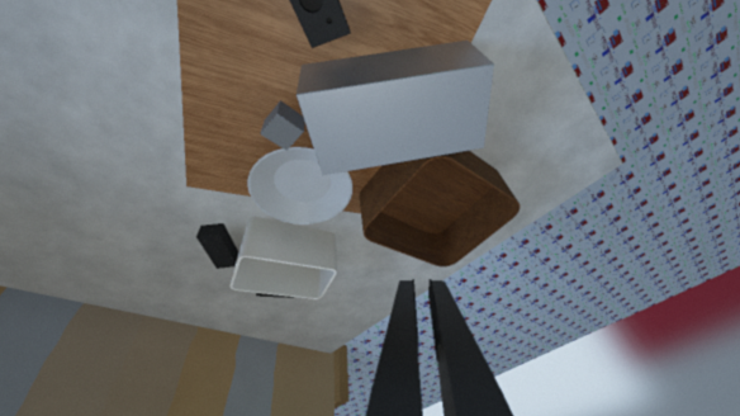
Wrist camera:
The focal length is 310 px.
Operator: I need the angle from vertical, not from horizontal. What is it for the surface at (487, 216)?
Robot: 0 deg
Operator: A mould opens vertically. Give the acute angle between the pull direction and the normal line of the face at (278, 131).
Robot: 0 deg
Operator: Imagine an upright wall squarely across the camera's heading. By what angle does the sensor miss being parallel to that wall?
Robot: 46 deg
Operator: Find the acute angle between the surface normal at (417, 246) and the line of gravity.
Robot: 90 deg
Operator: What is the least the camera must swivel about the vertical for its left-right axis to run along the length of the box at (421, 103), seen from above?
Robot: 9 deg
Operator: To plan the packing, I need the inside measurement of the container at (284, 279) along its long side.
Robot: 148 millimetres
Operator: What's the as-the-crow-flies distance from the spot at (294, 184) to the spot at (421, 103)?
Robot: 255 millimetres
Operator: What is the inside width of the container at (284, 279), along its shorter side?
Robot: 88 millimetres
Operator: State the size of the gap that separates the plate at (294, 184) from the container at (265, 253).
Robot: 26 millimetres
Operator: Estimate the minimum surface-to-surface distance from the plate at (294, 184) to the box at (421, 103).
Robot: 7 millimetres
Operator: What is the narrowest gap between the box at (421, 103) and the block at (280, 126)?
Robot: 16 millimetres
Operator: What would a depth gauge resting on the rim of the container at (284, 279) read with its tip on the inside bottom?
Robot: 80 millimetres
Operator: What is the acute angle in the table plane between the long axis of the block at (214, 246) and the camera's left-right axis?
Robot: 87 deg
